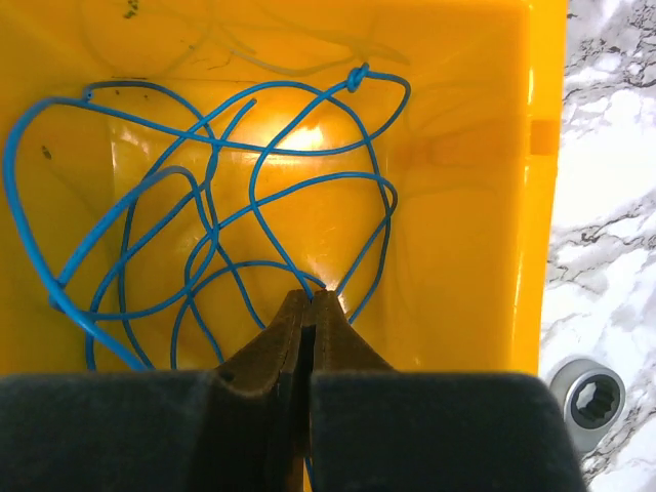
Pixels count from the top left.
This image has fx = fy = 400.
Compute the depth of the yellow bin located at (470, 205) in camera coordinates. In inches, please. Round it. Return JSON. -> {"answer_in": 4}
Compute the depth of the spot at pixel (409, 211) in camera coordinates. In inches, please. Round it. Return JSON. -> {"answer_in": 6}
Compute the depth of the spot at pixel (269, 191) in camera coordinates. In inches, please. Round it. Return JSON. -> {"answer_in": 6}
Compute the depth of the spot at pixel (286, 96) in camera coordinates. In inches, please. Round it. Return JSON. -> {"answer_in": 6}
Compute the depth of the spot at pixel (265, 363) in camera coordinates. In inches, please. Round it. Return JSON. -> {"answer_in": 3}
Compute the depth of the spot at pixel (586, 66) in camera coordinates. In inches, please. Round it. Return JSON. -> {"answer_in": 7}
